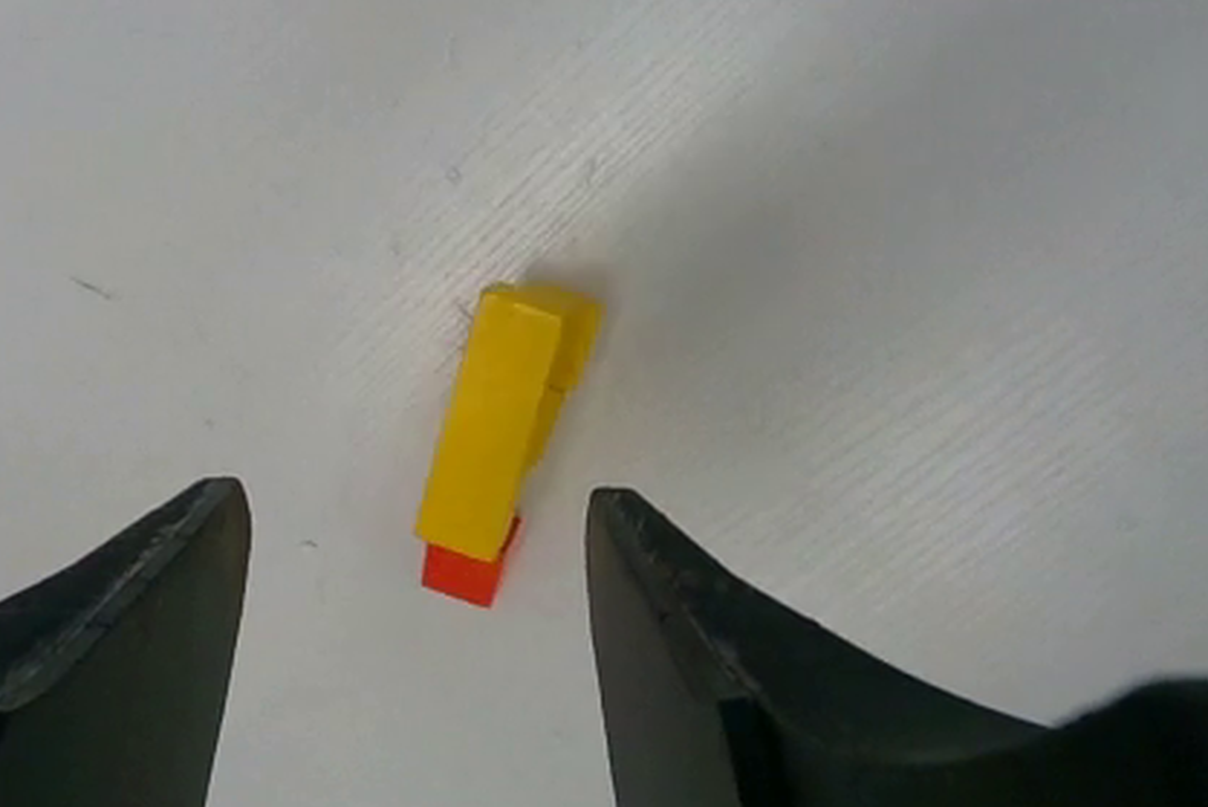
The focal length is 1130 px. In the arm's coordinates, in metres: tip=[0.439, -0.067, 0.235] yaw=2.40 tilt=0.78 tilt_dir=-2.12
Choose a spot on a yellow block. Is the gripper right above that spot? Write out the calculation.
Yellow block: at (536, 331)
Going straight down, the gripper lands at: (551, 370)
Error right in the image ≈ -0.004 m
Error up in the image ≈ 0.011 m
Image right, in the arm's axes = (cos(yaw), sin(yaw)) = (cos(2.40), sin(2.40)) = (-0.737, 0.675)
Image up, in the arm's axes = (-sin(yaw), cos(yaw)) = (-0.675, -0.737)
Move = error right * image right + error up * image up = -0.004 * (-0.737, 0.675) + 0.011 * (-0.675, -0.737) = (-0.004, -0.011) m
Target = tip + move = (0.439, -0.067) + (-0.004, -0.011) = (0.435, -0.078) m
Distance to move = sqrt((-0.004)^2 + (-0.011)^2) = 0.012 m
Lined up (within 0.02 m)? 0.012 < 0.02, so yes
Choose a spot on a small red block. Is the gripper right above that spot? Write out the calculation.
Small red block: at (478, 591)
Going straight down, the gripper lands at: (551, 370)
Error right in the image ≈ -0.028 m
Error up in the image ≈ -0.079 m
Image right, in the arm's axes = (cos(yaw), sin(yaw)) = (cos(2.40), sin(2.40)) = (-0.737, 0.675)
Image up, in the arm's axes = (-sin(yaw), cos(yaw)) = (-0.675, -0.737)
Move = error right * image right + error up * image up = -0.028 * (-0.737, 0.675) + (-0.079) * (-0.675, -0.737) = (0.074, 0.039) m
Target = tip + move = (0.439, -0.067) + (0.074, 0.039) = (0.513, -0.028) m
Distance to move = sqrt(0.074^2 + 0.039^2) = 0.084 m
Lined up (within 0.02 m)? 0.084 >= 0.02, so no
